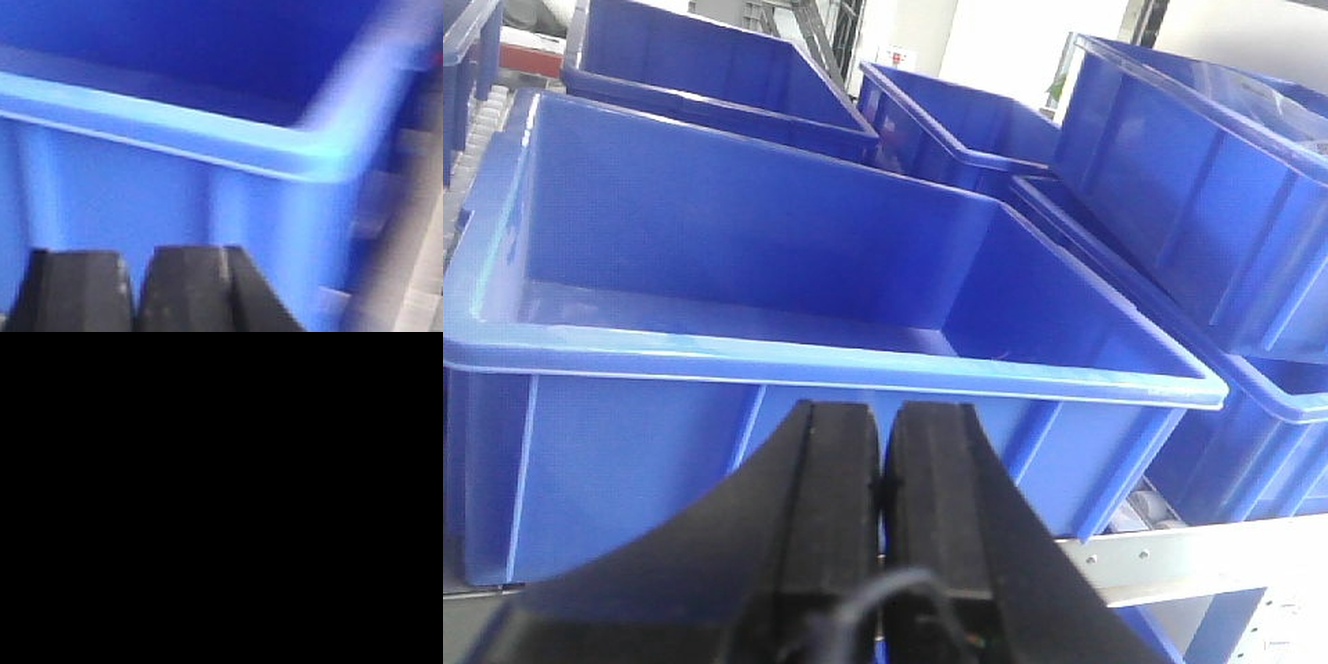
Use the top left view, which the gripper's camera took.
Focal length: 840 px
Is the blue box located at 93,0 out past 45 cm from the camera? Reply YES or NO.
YES.

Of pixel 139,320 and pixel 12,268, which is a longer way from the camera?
Pixel 12,268.

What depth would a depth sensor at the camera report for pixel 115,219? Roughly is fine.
40 cm.

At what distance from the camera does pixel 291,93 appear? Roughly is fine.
68 cm.

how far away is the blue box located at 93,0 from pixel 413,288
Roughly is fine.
37 cm.

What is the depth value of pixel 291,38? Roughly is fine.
65 cm.

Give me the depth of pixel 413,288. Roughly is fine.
50 cm.

